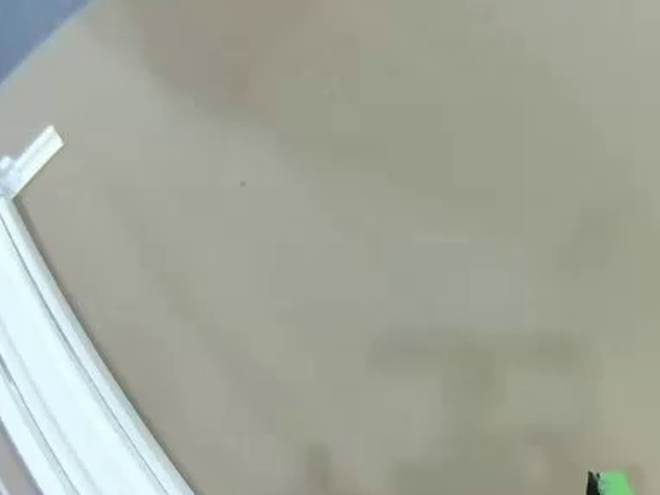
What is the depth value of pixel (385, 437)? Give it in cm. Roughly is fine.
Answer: 24
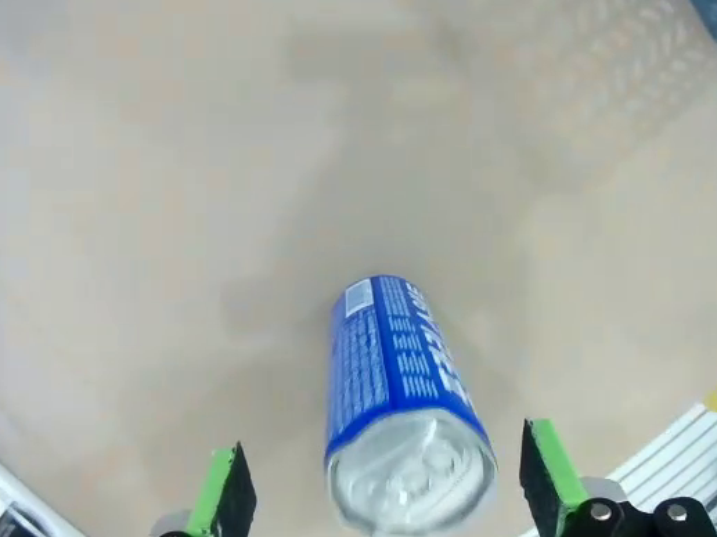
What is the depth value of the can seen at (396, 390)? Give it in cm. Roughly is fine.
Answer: 14
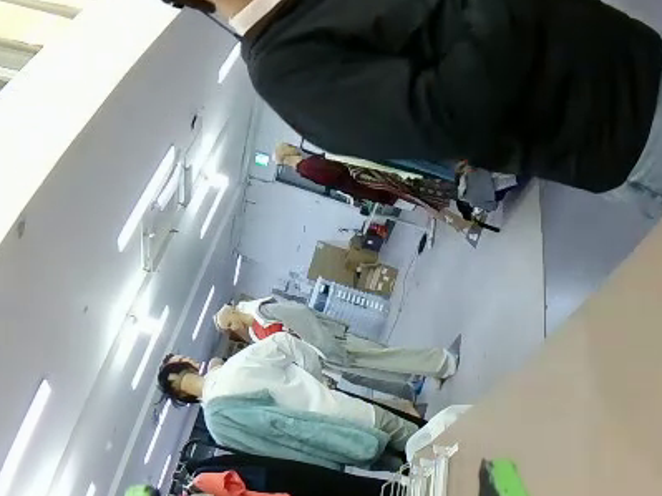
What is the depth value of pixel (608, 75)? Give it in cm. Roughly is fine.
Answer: 79
